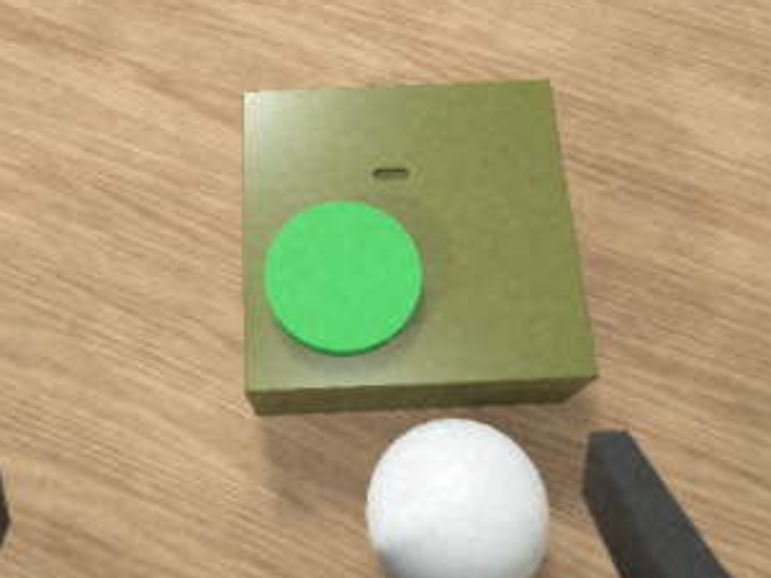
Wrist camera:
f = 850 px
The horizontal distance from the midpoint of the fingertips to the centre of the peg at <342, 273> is 3 in.
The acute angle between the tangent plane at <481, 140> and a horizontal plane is 0°.
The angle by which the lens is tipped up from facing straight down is 18°.
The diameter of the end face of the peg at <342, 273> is 2 in.
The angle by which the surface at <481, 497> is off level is 10°.
